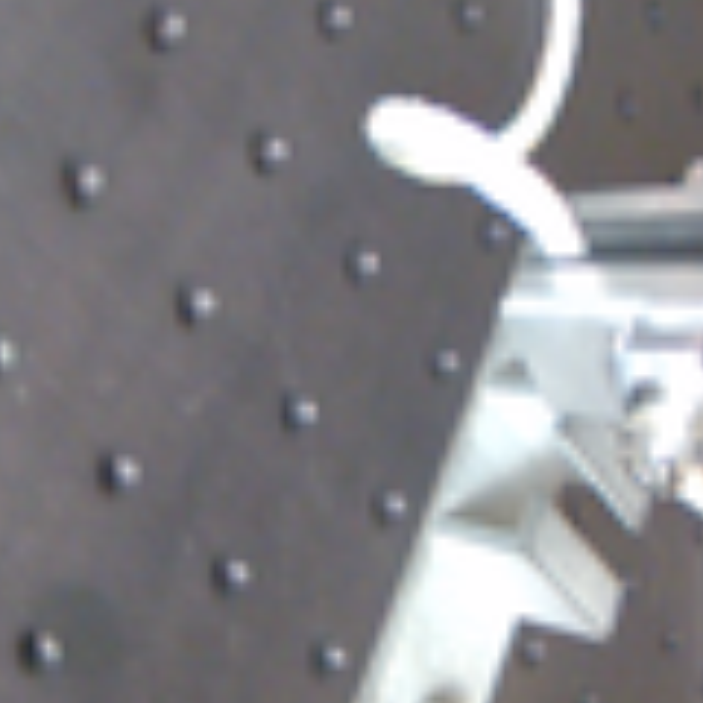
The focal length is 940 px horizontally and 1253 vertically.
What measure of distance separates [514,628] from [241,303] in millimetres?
84

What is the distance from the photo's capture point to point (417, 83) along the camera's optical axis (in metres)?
0.180

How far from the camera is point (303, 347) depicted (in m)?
0.164

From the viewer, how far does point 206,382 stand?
6.03 inches

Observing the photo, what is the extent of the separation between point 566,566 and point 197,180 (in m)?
0.082

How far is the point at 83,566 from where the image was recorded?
0.460ft

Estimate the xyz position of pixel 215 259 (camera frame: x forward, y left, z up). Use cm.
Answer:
(15.4, 2.3, 1.1)

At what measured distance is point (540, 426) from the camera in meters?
0.191

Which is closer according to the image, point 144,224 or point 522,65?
point 144,224

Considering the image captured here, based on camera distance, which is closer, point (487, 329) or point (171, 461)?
point (171, 461)

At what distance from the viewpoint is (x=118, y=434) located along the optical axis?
0.144 metres

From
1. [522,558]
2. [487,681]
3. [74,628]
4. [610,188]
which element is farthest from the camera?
[610,188]

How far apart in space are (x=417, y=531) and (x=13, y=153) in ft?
0.302

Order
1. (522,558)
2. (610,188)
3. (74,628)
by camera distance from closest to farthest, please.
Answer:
(74,628) < (522,558) < (610,188)

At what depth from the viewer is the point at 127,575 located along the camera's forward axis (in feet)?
0.474

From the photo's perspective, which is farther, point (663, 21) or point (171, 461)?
point (663, 21)

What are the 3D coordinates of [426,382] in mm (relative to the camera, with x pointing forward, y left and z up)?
(181, -14, -4)

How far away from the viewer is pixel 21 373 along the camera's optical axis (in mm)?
135

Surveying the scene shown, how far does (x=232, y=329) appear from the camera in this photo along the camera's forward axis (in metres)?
0.156

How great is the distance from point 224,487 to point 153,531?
0.014 meters

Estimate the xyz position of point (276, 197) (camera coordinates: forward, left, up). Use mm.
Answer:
(161, 13, 20)

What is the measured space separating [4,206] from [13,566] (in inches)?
1.60

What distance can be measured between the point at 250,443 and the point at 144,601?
27 mm
